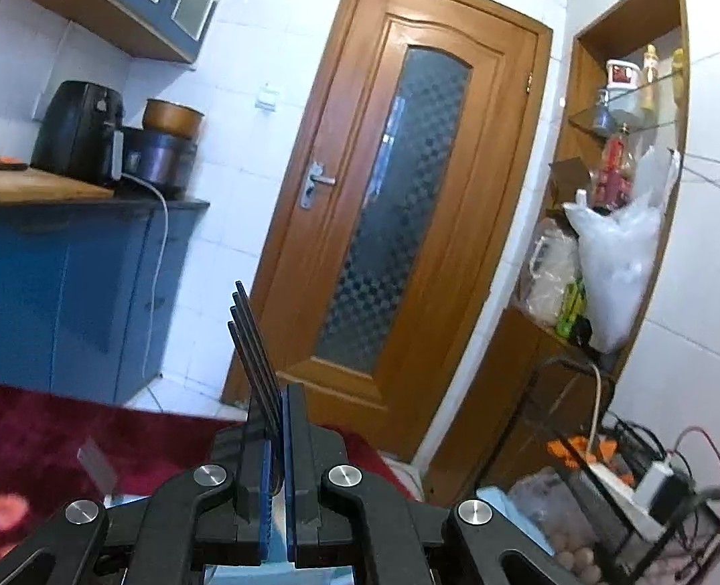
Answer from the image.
As far as I can tell, point column 280, row 339 is 160 cm from the camera.
The segment joining point column 251, row 549 and point column 225, row 49 has a length of 171 cm.
The 3D distance between point column 98, row 377 and point column 219, row 132 comes to 100 cm.
Measured from the camera, point column 218, row 88 is 140 cm away.
